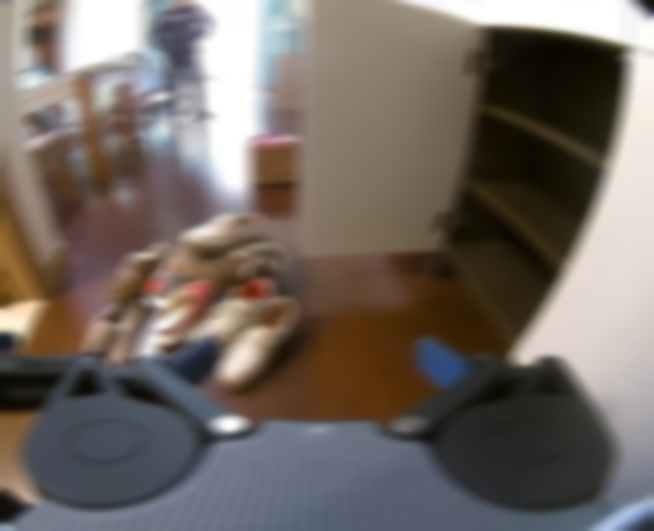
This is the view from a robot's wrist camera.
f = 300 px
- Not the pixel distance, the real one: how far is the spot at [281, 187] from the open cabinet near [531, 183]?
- In the real scene, the spot at [281, 187] and the open cabinet near [531, 183] are separated by 103.9 cm, point to point.
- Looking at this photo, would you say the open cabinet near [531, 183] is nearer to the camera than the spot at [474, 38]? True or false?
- False.
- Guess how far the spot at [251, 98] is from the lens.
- In this image, the depth of the spot at [251, 98] is roughly 359.9 cm.
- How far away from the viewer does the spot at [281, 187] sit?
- The spot at [281, 187] appears at a camera distance of 137.4 cm.
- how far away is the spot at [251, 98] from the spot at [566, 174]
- The spot at [566, 174] and the spot at [251, 98] are 392.1 cm apart.
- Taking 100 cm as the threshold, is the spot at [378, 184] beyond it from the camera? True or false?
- False.
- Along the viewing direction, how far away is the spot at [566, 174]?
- The distance from the camera to the spot at [566, 174] is 58.9 cm.
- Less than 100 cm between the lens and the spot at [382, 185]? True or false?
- True.
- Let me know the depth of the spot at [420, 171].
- In this image, the depth of the spot at [420, 171] is roughly 65.9 cm.
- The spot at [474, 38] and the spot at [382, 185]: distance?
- The estimated distance from the spot at [382, 185] to the spot at [474, 38] is 42.3 cm.
